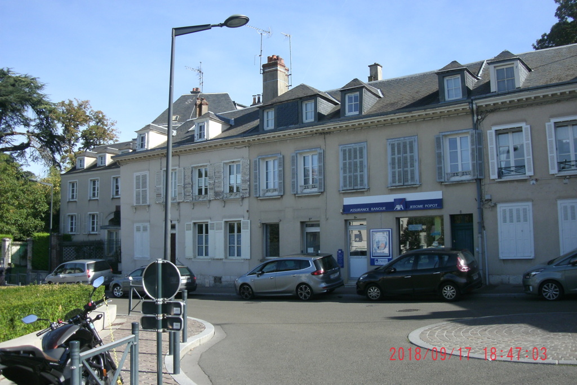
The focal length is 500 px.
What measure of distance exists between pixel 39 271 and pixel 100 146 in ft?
41.3

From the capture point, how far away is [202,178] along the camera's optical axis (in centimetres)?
2512

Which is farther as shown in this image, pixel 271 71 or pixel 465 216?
pixel 271 71

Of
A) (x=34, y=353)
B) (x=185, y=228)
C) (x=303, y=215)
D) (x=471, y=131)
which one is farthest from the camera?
(x=185, y=228)

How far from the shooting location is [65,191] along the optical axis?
37.8m

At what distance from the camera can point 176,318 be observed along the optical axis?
6.17 metres

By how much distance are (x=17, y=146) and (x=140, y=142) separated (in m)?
8.94

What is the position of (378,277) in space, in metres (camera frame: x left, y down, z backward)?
(-2.74, 2.59, -15.26)

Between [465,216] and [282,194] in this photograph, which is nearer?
[465,216]

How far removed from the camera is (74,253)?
32.4 metres

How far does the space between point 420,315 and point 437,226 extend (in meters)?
7.28

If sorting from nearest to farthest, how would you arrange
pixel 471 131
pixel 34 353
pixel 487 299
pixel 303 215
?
1. pixel 34 353
2. pixel 487 299
3. pixel 471 131
4. pixel 303 215

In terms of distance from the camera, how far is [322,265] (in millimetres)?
16672

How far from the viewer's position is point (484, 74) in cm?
1964

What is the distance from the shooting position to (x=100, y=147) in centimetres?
3716

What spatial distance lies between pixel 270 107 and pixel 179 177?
6.34 m

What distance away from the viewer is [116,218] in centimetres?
3322

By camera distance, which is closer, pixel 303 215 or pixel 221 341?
pixel 221 341

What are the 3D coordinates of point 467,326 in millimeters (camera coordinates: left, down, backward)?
(-3501, 2616, -9773)

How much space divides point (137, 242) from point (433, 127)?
17075 mm

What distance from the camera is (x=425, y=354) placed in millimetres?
7844

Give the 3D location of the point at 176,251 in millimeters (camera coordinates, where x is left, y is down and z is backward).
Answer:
(5745, 3039, -25734)

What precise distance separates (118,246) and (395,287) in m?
21.7
